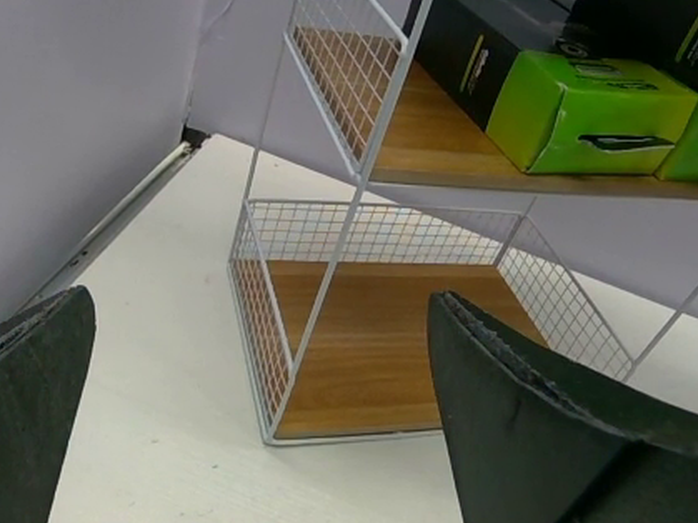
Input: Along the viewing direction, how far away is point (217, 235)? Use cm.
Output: Depth: 64.6 centimeters.
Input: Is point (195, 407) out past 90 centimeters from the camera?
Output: nope
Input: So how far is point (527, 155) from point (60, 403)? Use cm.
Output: The distance is about 30.9 centimeters.
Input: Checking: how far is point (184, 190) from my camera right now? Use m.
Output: 0.684 meters from the camera.
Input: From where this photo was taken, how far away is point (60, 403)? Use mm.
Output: 124 millimeters or so.
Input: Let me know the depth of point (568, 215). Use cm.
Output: Estimated at 75.1 centimeters.
